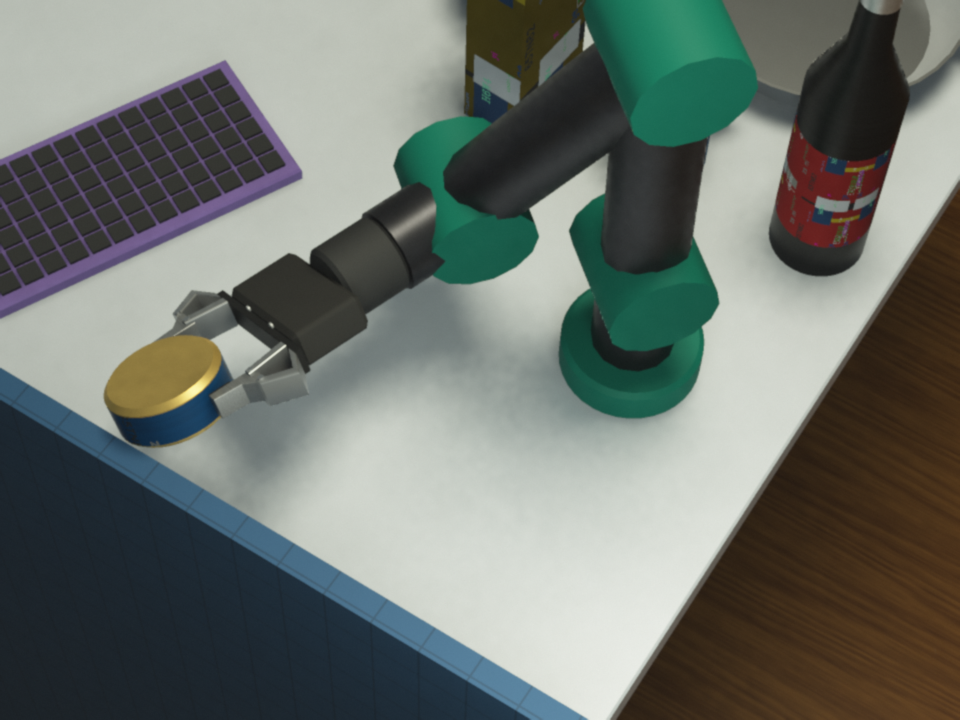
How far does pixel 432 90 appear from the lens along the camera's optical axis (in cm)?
178.1

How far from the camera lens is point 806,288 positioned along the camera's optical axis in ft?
5.535

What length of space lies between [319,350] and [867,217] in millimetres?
447

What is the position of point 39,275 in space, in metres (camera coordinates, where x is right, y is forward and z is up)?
(-0.336, 1.658, 0.064)

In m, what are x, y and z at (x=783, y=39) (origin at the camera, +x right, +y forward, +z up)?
(0.253, 1.811, 0.267)

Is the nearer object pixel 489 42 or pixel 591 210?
pixel 591 210

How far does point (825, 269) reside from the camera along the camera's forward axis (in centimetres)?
168.5

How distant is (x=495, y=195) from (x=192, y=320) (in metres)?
0.232

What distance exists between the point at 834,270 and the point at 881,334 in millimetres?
1045

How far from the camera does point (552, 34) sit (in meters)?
1.684

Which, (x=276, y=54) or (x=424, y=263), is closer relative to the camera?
(x=424, y=263)

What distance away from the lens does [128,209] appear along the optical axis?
5.550 ft

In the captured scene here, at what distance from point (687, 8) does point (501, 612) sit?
470mm

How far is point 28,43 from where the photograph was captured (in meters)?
1.797

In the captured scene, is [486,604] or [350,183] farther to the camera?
[350,183]

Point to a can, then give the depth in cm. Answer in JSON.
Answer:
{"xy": [166, 391], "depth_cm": 144.7}

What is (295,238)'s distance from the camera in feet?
5.582

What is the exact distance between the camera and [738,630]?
2494 millimetres
